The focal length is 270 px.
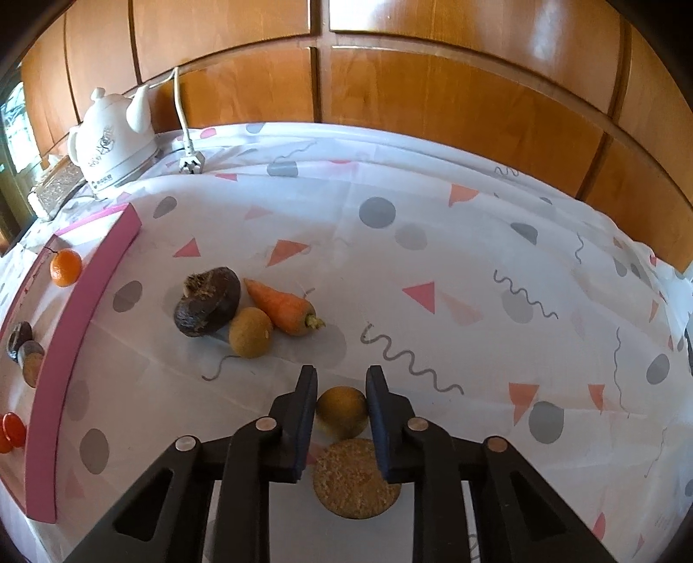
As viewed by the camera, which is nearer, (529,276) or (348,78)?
(529,276)

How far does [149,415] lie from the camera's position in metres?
0.113

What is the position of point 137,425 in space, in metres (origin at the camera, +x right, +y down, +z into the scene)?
(-0.116, 0.071, 0.108)

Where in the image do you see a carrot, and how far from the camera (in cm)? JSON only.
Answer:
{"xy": [282, 305], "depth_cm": 14.2}

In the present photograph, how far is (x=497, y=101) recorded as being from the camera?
0.665 feet

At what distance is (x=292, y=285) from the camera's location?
0.173m

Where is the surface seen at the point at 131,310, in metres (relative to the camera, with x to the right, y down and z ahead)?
(-0.154, 0.006, 0.153)

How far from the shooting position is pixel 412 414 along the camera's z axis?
0.083m

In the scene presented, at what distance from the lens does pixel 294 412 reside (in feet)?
0.276

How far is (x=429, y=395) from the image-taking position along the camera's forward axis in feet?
0.431

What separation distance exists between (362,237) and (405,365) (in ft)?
0.346

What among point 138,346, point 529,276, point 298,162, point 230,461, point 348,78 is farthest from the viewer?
point 348,78

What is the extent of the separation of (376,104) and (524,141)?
0.193m

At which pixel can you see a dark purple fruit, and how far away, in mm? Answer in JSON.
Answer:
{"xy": [208, 308], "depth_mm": 123}

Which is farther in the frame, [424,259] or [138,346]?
[424,259]

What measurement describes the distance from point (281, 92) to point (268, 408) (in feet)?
1.228

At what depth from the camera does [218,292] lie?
12.7 cm

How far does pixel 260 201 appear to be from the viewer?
0.222 meters

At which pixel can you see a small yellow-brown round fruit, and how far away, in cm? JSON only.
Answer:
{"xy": [341, 412], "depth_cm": 10.7}

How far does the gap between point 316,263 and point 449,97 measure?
0.854 ft
